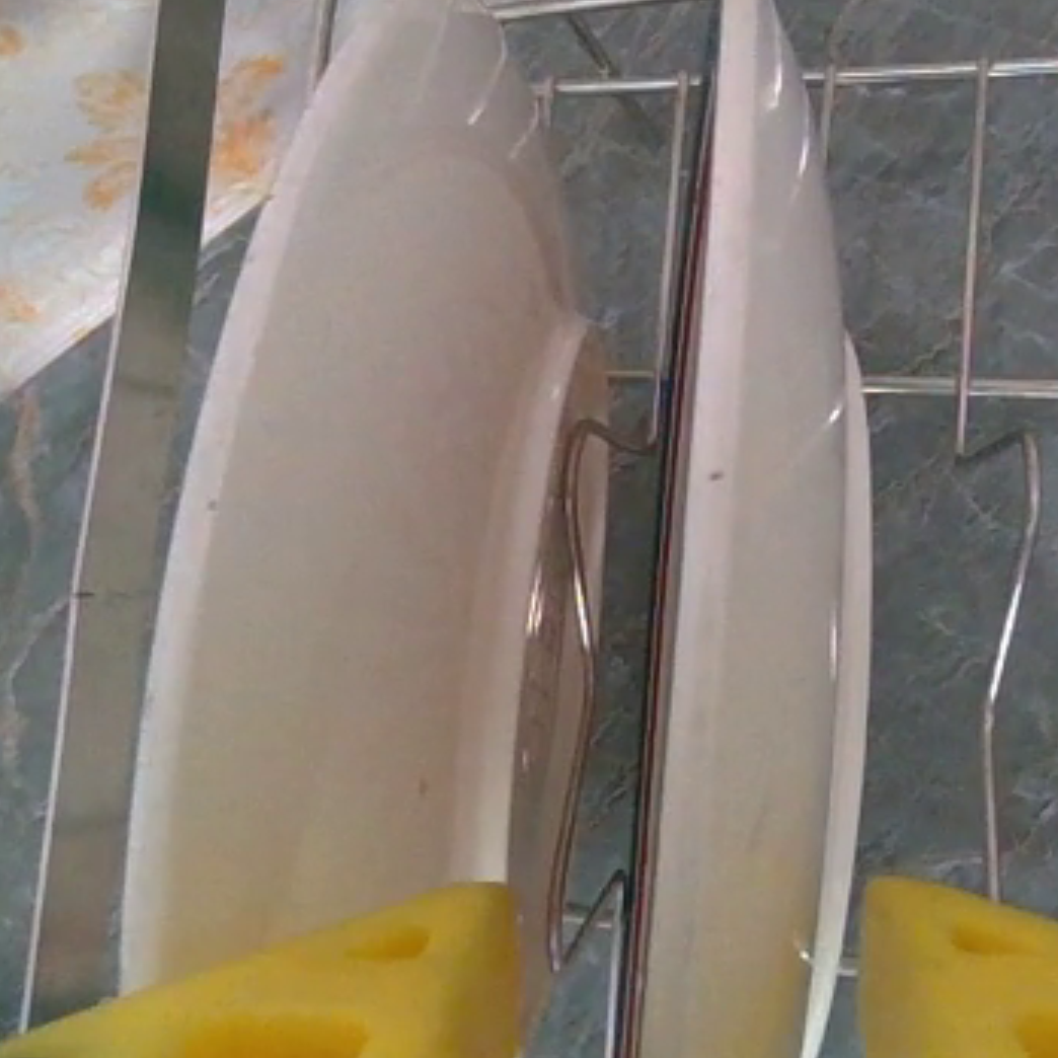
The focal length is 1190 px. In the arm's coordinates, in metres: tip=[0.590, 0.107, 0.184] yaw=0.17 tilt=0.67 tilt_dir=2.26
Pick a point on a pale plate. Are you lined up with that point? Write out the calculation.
Pale plate: pixel (345, 755)
Going straight down, the gripper lands at: (689, 935)
Error right in the image ≈ -0.025 m
Error up in the image ≈ 0.014 m
Image right, in the arm's axes = (cos(yaw), sin(yaw)) = (cos(0.17), sin(0.17)) = (0.986, 0.169)
Image up, in the arm's axes = (-sin(yaw), cos(yaw)) = (-0.169, 0.986)
Move = error right · image right + error up · image up = -0.025 · (0.986, 0.169) + 0.014 · (-0.169, 0.986) = (-0.027, 0.010) m
Goal = tip + move = (0.590, 0.107) + (-0.027, 0.010) = (0.563, 0.117) m
Distance to move = √((-0.027)² + 0.010²) = 0.029 m
Lined up (within 0.02 m)? 0.029 ≥ 0.02, so no
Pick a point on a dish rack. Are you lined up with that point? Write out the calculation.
Dish rack: pixel (86, 831)
Going straight down, the gripper lands at: (689, 935)
Error right in the image ≈ -0.121 m
Error up in the image ≈ -0.008 m (as if seen from straight overhead; perspective puts the point's pixel above the landing spot)
Image right, in the arm's axes = (cos(yaw), sin(yaw)) = (cos(0.17), sin(0.17)) = (0.986, 0.169)
Image up, in the arm's axes = (-sin(yaw), cos(yaw)) = (-0.169, 0.986)
Move = error right · image right + error up · image up = -0.121 · (0.986, 0.169) + (-0.008) · (-0.169, 0.986) = (-0.118, -0.028) m
Goal = tip + move = (0.590, 0.107) + (-0.118, -0.028) = (0.472, 0.079) m
Distance to move = √((-0.118)² + (-0.028)²) = 0.121 m
Lined up (within 0.02 m)? 0.121 ≥ 0.02, so no
